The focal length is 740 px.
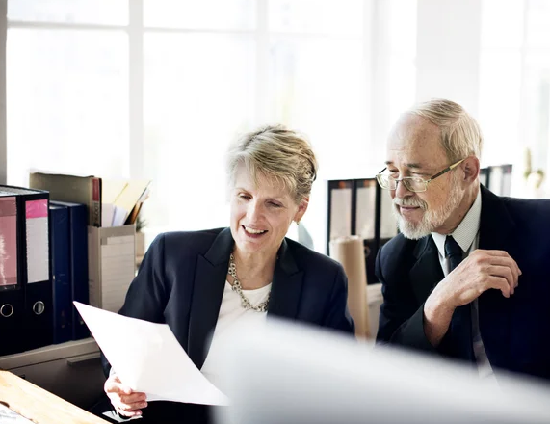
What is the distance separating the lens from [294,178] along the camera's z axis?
178 cm

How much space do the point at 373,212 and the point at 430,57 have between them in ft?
2.91

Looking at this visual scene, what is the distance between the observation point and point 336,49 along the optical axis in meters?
3.18

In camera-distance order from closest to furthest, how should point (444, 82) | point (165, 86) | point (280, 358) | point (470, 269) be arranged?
point (280, 358), point (470, 269), point (165, 86), point (444, 82)

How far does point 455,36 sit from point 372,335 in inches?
56.0

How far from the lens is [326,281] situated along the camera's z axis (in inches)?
72.1

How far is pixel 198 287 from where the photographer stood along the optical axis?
1799 millimetres

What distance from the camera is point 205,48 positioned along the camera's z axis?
2.80 metres

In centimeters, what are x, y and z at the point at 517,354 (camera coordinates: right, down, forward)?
(56, 33, 170)

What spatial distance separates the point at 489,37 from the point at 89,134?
2015 millimetres

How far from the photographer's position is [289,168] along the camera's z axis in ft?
5.81

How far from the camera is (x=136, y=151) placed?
265 centimetres

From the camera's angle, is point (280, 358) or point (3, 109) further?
point (3, 109)

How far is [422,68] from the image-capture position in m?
3.21

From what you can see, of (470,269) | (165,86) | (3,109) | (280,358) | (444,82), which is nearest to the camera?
(280,358)

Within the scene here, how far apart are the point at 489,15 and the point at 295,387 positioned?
2847 millimetres

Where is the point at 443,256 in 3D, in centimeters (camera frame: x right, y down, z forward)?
(42, 11, 183)

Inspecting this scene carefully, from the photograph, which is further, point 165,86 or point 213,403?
point 165,86

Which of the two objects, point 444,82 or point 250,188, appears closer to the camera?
point 250,188

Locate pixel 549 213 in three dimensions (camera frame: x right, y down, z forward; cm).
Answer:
(65, 0, 175)

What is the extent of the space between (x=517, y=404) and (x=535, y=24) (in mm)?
2583

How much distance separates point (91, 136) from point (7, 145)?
346 millimetres

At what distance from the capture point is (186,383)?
4.76 ft
